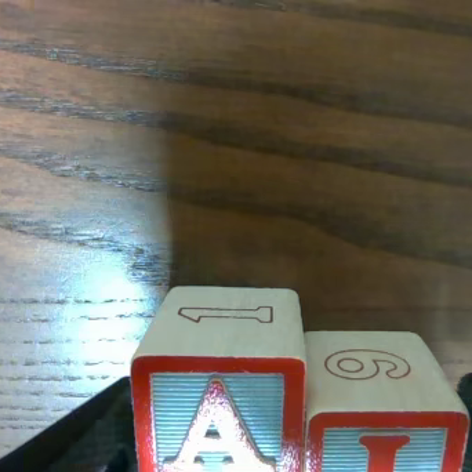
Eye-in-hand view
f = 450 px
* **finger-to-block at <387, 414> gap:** 2 centimeters
